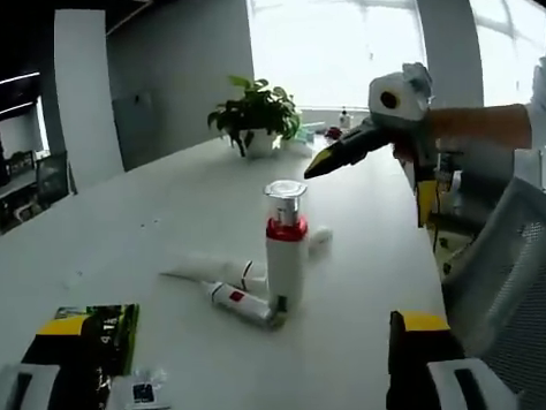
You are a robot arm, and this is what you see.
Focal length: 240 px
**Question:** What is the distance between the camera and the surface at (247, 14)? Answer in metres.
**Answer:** 2.032 metres.

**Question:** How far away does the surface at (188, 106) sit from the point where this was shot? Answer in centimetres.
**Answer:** 269.4 centimetres.

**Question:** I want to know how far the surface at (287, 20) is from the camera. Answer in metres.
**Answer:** 1.977 metres.

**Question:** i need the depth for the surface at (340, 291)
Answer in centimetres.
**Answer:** 31.7 centimetres.

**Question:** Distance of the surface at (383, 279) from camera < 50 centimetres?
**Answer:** Yes.

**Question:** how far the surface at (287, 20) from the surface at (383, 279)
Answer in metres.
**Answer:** 2.588 metres.

